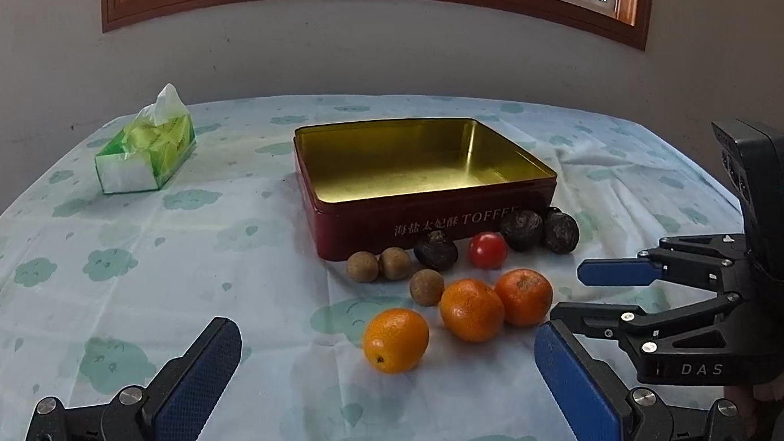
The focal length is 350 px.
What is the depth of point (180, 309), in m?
0.215
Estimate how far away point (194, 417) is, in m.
0.071
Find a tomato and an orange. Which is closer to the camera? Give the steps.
Tomato: at (487, 253), depth: about 26.2 cm
Orange: at (471, 309), depth: about 19.9 cm
Comparison: 19.9 < 26.2
Answer: orange
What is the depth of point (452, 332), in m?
0.219
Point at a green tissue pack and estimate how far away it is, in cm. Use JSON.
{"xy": [156, 142], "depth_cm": 34.7}
